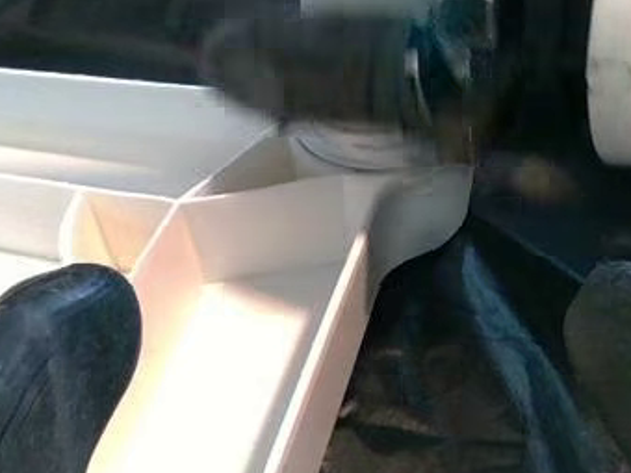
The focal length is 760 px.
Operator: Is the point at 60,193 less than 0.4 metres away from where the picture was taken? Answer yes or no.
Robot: yes
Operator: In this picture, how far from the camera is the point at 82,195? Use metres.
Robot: The depth is 0.201 metres.
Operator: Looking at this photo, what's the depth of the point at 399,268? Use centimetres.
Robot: Roughly 22.1 centimetres.
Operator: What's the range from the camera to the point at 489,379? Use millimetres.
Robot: I'd estimate 188 millimetres.
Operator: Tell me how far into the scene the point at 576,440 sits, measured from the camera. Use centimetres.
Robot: Its depth is about 17.1 centimetres.
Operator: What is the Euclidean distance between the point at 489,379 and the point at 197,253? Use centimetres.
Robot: ~8.5 centimetres
